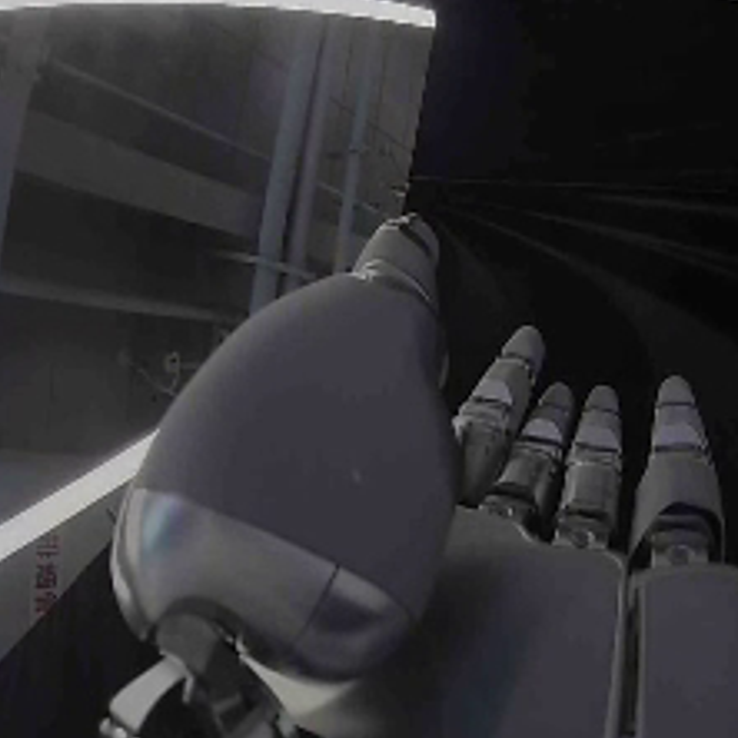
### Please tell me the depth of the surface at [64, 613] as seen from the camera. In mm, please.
The surface at [64, 613] sits about 841 mm away.

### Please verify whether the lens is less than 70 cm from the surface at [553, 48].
nope

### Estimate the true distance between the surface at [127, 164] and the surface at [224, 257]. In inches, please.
Around 25.5 in.

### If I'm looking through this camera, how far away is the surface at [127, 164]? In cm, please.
Approximately 188.8 cm.

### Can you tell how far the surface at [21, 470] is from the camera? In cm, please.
201.8 cm or so.

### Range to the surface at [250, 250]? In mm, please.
It's about 2418 mm away.

